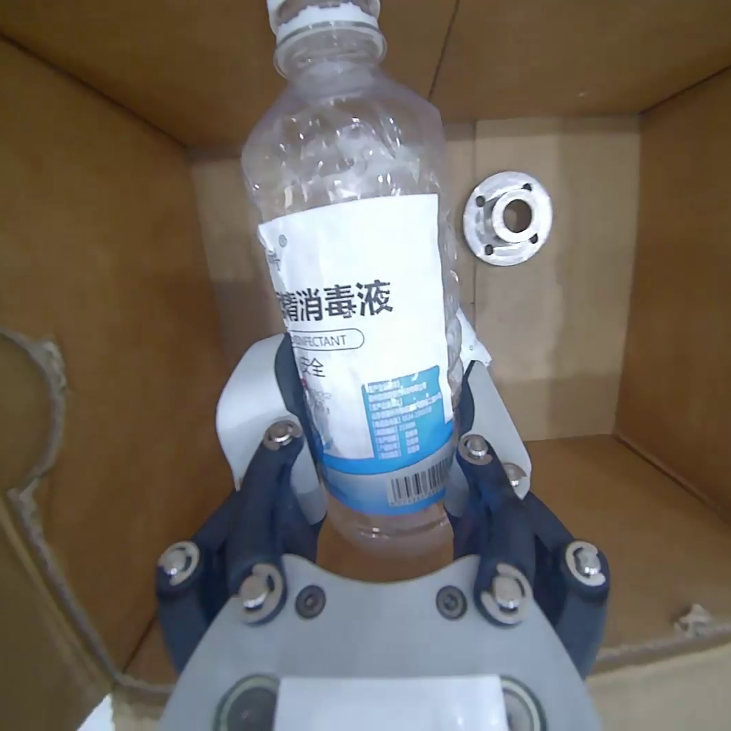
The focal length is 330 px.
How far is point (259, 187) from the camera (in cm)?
8.6
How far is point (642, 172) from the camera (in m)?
0.209
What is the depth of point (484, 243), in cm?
21.5
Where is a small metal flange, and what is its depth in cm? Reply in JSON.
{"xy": [507, 219], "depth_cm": 21.3}
